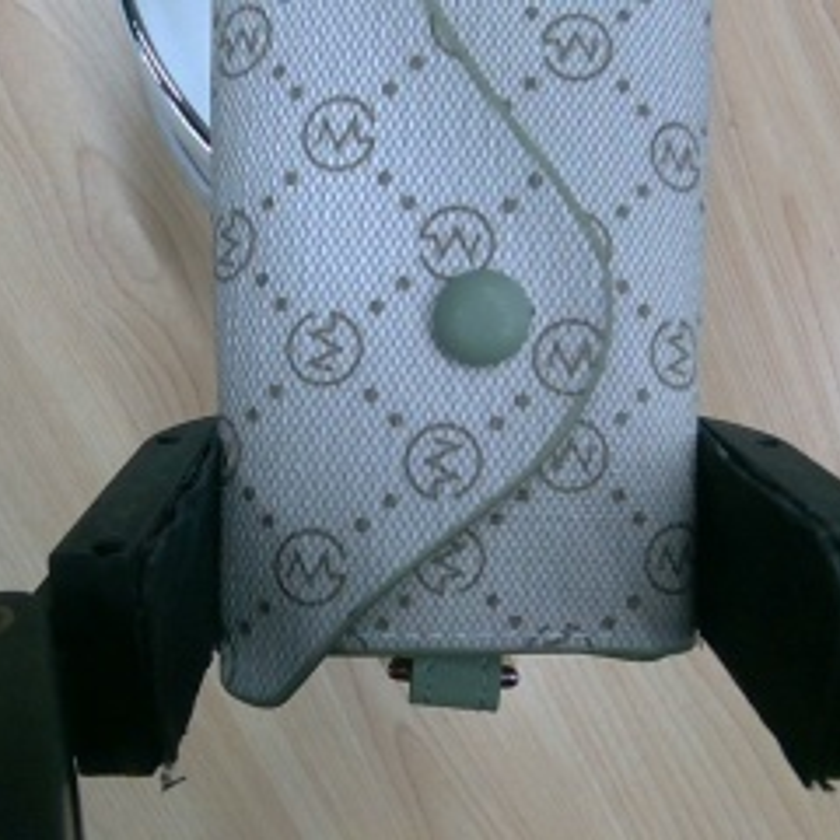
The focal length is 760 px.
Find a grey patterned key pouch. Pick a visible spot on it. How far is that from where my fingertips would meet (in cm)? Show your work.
Where the fingertips would meet: pixel (450, 463), depth ≈ 11.2 cm
Grey patterned key pouch: pixel (460, 138), depth ≈ 8.4 cm
Forward = object depth - fingertip depth = 8.4 - 11.2 = -2.8 cm
Right of the fingertips ≈ -0.1 cm
Down from the fingertips ≈ -3.7 cm
Distance = √(forward² + right² + down²) = √((-2.8)² + (-0.1)² + (-3.7)²) = 4.6 cm
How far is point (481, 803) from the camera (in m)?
0.274
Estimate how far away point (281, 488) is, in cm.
8.7
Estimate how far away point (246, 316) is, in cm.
8.6
